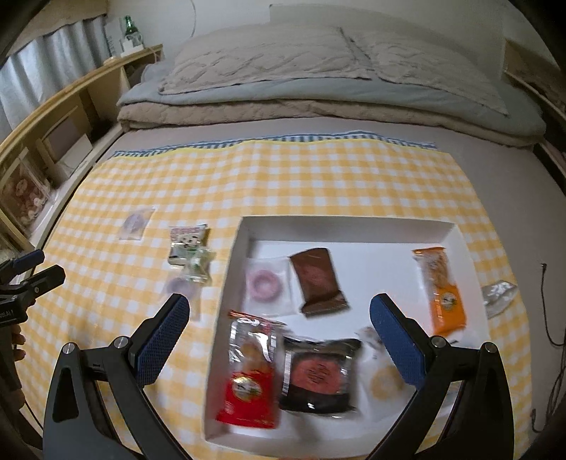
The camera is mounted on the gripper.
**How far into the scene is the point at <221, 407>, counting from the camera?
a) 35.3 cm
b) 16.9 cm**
b) 16.9 cm

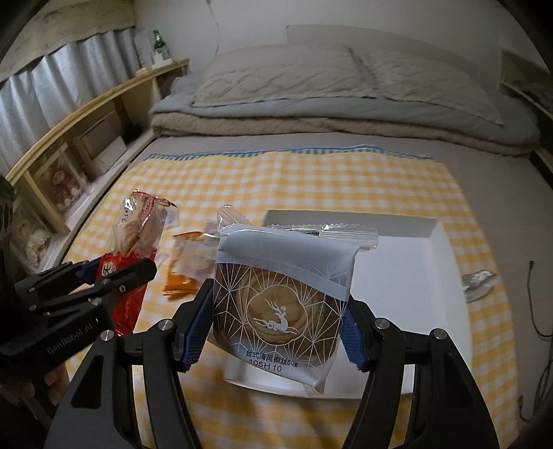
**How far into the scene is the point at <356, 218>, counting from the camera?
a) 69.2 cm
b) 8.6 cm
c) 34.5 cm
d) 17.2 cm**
c) 34.5 cm

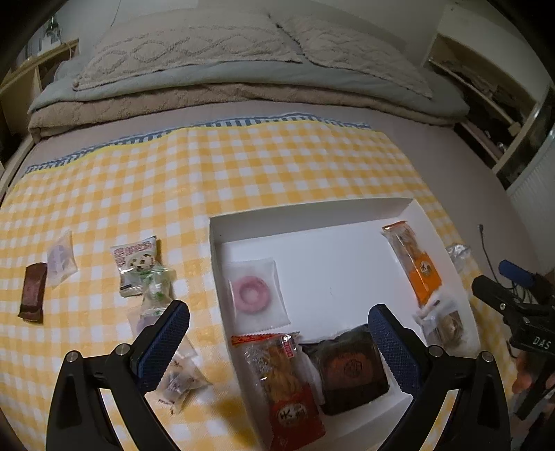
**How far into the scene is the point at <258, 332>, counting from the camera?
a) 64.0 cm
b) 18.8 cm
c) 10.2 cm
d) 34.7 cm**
b) 18.8 cm

